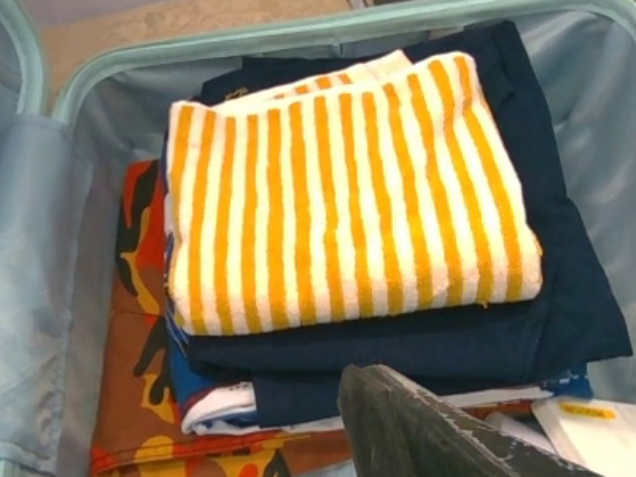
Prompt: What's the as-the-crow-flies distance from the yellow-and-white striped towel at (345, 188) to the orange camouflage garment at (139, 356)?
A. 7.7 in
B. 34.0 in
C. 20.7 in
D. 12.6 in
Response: A.

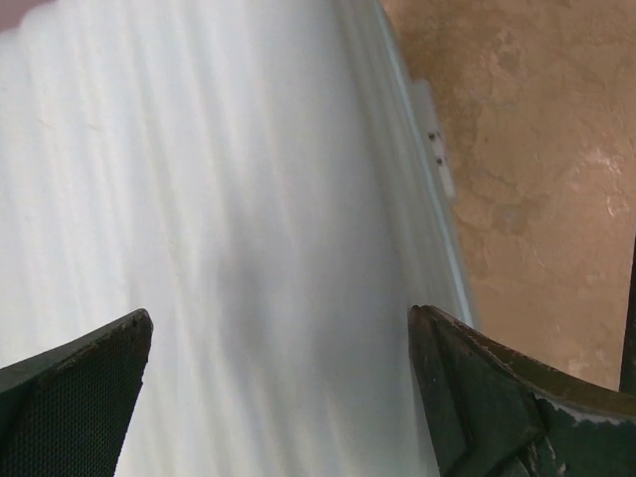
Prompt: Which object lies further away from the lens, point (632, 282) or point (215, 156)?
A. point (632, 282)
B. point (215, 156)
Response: A.

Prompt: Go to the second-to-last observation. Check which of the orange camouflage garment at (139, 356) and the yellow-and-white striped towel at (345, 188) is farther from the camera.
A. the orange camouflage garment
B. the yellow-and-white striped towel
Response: A.

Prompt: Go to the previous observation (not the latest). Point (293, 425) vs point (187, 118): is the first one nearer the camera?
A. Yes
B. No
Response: A.

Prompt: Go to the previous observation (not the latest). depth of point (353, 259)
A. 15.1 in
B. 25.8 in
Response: A.

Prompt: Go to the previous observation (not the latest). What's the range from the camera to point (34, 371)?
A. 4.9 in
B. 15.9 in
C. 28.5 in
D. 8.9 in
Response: B.

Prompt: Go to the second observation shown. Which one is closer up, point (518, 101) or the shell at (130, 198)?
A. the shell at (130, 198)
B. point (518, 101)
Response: A.

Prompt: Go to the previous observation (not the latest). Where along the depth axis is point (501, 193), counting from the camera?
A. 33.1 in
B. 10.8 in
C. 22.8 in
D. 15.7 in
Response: D.

